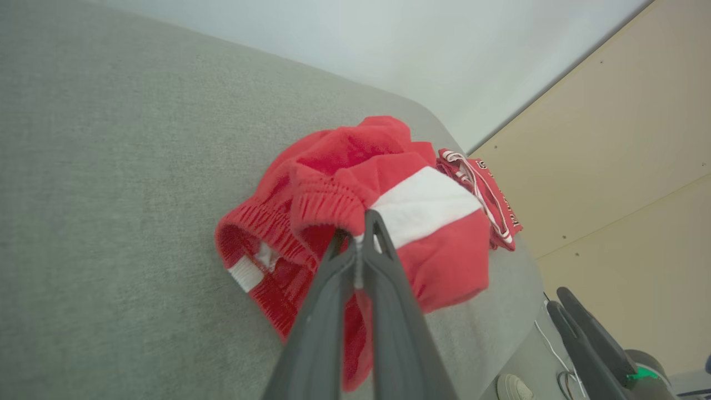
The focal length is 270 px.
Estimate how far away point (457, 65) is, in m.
0.762
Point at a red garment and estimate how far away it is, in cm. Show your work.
Pixel: (467, 171)
Edge pixels: (450, 150), (514, 246)
Size in pixels = sqrt((514 - 450)^2 + (246 - 150)^2) = 115 px
Real size: about 16.1 cm
Depth = focal length * real size / size in pixels = 270 * 16.1 / 115 = 37.8 cm
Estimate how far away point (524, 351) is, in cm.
89.1
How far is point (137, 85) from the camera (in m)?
0.200
